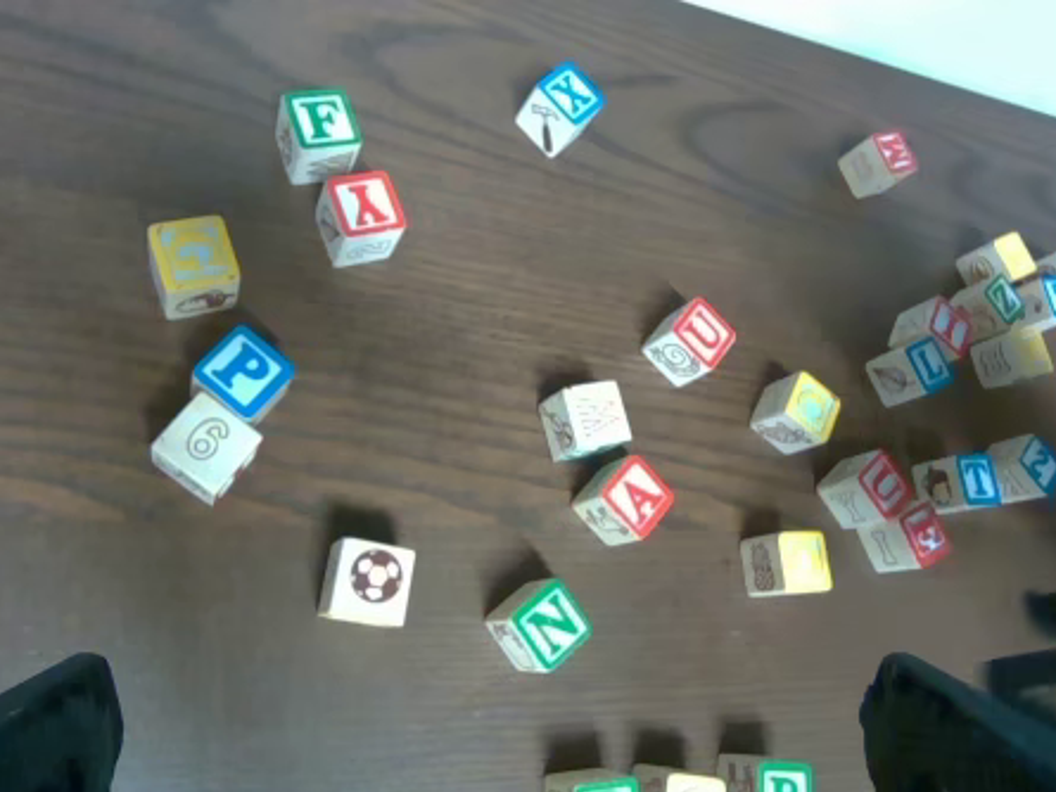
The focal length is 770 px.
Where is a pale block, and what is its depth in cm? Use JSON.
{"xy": [366, 589], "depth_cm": 30.2}
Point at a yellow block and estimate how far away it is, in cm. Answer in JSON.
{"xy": [191, 252], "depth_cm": 31.1}
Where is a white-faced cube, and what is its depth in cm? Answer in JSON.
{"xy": [207, 442], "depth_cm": 29.4}
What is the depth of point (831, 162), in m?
0.518
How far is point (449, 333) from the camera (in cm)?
38.0
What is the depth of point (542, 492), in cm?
37.5
